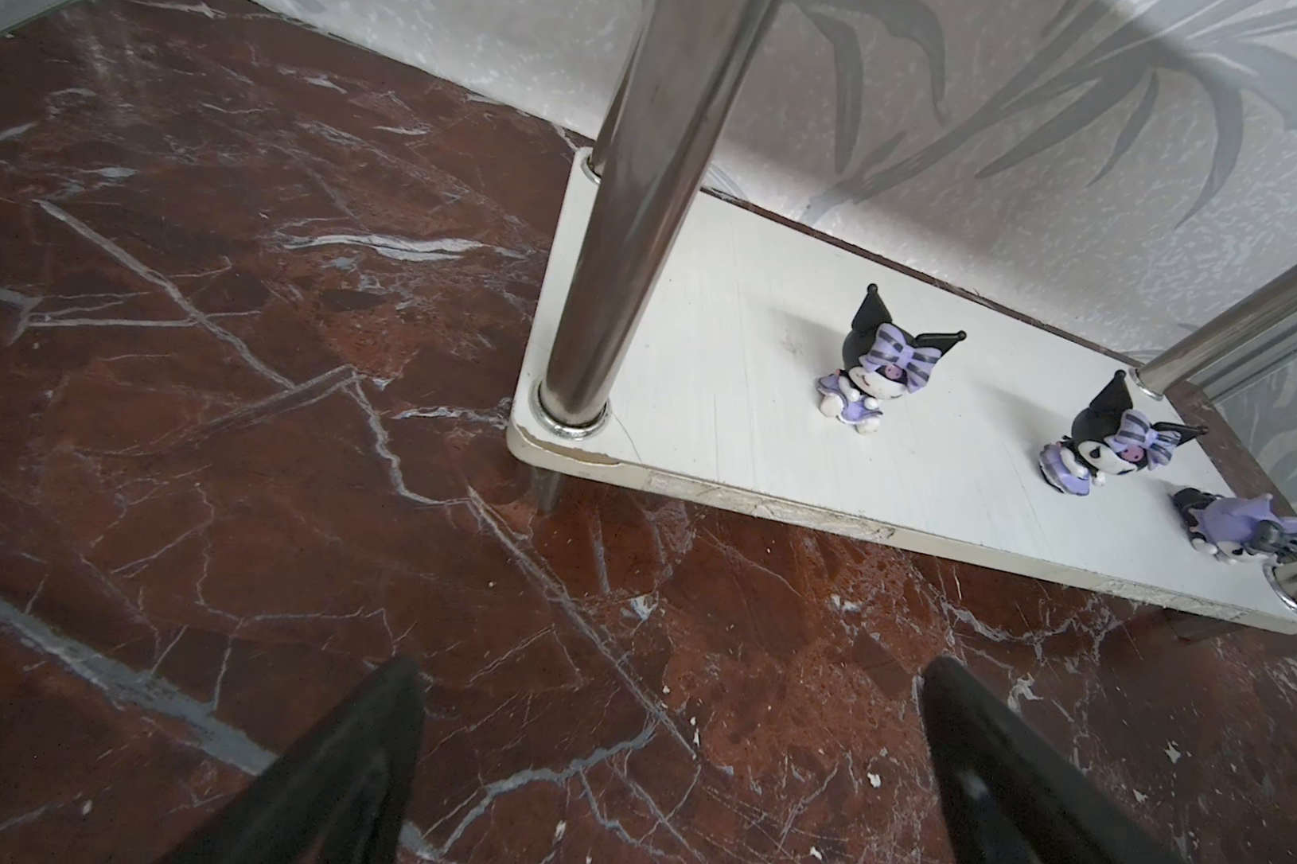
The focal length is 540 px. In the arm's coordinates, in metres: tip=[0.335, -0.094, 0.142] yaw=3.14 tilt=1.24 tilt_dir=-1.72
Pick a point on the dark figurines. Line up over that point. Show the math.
Dark figurines: pixel (885, 365)
Going straight down, the gripper lands at: (524, 803)
Gap right in the picture ≈ 0.110 m
Gap up in the picture ≈ 0.137 m
Picture right, in the arm's axes = (cos(yaw), sin(yaw)) = (cos(3.14), sin(3.14)) = (-1.000, 0.002)
Picture up, in the arm's axes = (-sin(yaw), cos(yaw)) = (-0.002, -1.000)
Move = gap right × picture right + gap up × picture up = 0.110 × (-1.000, 0.002) + 0.137 × (-0.002, -1.000) = (-0.110, -0.137) m
Goal = tip + move = (0.335, -0.094) + (-0.110, -0.137) = (0.225, -0.231) m
Length of the move = √((-0.110)² + (-0.137)²) = 0.176 m
Lined up already (within 0.02 m)? 0.176 ≥ 0.02, so no
